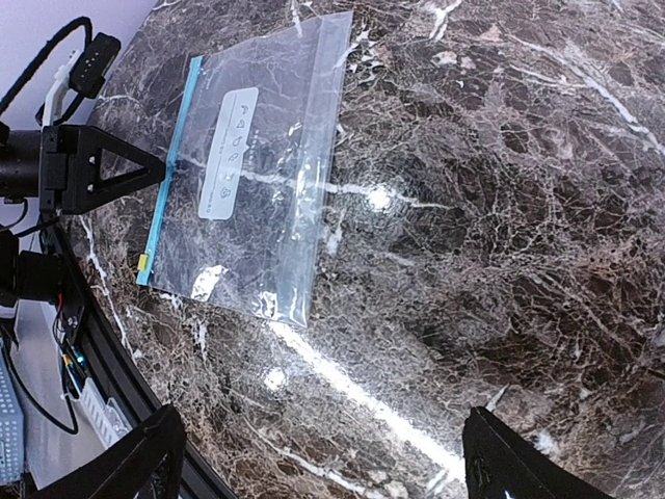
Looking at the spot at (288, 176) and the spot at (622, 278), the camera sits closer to the spot at (622, 278).
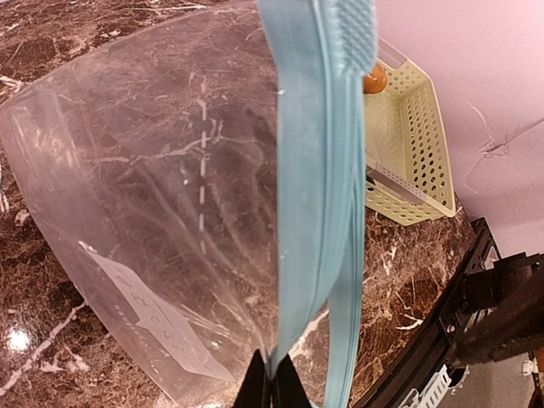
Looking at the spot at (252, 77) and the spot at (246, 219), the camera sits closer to the spot at (246, 219).
